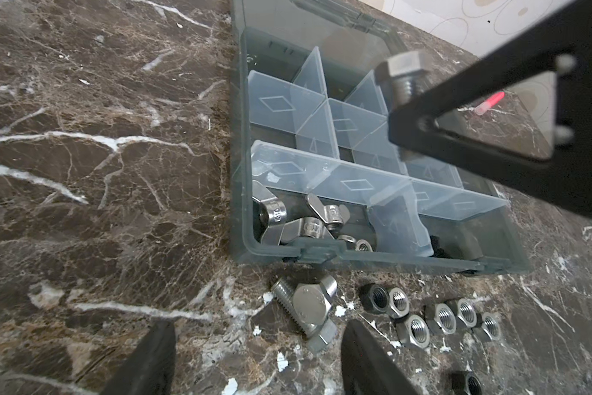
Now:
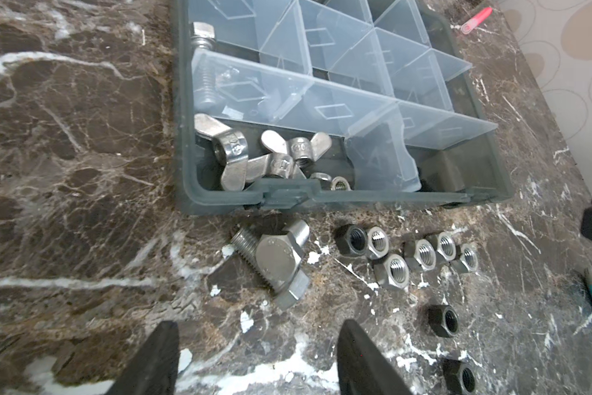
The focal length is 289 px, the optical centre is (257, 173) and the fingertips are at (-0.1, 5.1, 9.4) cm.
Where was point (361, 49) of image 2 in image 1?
[379, 133]
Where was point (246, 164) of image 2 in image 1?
[283, 226]
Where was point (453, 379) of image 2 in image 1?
out of view
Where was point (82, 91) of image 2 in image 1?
[166, 164]
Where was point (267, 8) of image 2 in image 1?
[303, 105]
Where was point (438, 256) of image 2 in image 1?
[458, 321]
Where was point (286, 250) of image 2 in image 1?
[318, 297]
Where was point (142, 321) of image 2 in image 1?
[200, 348]
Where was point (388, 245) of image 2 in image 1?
[409, 306]
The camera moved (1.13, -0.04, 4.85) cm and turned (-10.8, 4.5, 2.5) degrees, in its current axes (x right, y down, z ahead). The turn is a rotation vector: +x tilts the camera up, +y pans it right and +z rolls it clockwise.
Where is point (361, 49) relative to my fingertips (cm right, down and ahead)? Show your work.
Same point in image 1: (379, 133)
Lens distortion: small, but non-square pixels can throw off triangulation
Estimated depth ≈ 23.5 cm
Right of the camera ≈ 8.5 cm
Down from the camera ≈ -9.5 cm
From the fingertips = (right, down, depth) − fingertips = (8.5, -9.5, 23.5) − (-0.1, 5.1, 9.4) = (8.6, -14.6, 14.1) cm
Between the fingers? no
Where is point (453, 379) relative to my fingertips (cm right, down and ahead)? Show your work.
Same point in image 1: out of view, so can't triangulate
Estimated depth ≈ 21.6 cm
Right of the camera ≈ 14.7 cm
Down from the camera ≈ 14.5 cm
From the fingertips = (right, down, depth) − fingertips = (14.7, 14.5, 21.6) − (-0.1, 5.1, 9.4) = (14.8, 9.4, 12.2) cm
Between the fingers? no
